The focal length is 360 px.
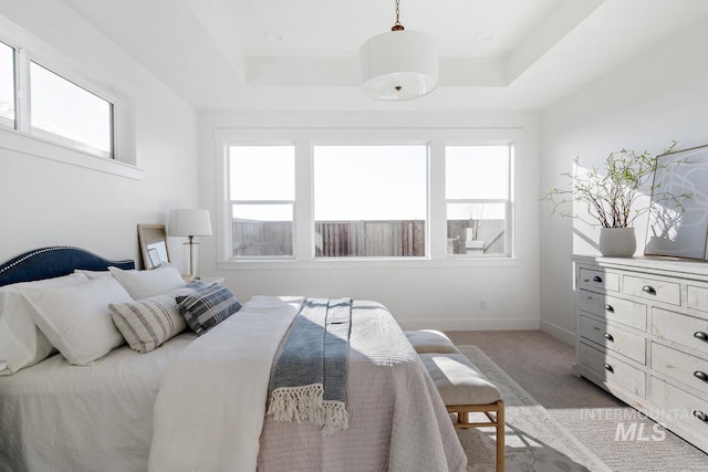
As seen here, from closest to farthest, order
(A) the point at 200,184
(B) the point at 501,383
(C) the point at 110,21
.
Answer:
1. (C) the point at 110,21
2. (B) the point at 501,383
3. (A) the point at 200,184

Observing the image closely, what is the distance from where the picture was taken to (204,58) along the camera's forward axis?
9.92 feet

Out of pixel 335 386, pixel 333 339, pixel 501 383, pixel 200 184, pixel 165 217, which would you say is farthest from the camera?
pixel 200 184

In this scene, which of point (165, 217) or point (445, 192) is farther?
point (445, 192)

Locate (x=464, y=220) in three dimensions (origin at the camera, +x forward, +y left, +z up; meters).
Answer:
(4.60, -1.40, 0.20)

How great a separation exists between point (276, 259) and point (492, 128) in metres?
3.12

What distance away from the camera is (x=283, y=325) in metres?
2.10

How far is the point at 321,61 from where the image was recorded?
3.65 meters

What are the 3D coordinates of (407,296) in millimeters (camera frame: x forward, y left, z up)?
(4457, -661, -749)

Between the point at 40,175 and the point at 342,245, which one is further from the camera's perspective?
the point at 342,245

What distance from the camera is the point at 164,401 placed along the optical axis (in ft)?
4.85

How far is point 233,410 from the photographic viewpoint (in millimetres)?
1480

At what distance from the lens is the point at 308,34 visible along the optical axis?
3.29 metres

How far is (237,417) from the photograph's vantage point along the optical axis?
1.47m

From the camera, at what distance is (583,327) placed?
9.71 feet

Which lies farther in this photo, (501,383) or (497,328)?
(497,328)

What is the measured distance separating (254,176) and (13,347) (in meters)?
3.21

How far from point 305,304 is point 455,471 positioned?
1540 mm

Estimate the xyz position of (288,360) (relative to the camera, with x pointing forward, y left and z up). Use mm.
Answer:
(1652, 301, -571)

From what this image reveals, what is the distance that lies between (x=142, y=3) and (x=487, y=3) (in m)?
2.48

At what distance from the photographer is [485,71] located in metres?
3.69

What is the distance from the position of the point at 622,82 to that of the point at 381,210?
2.68m

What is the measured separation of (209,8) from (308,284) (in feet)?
9.57
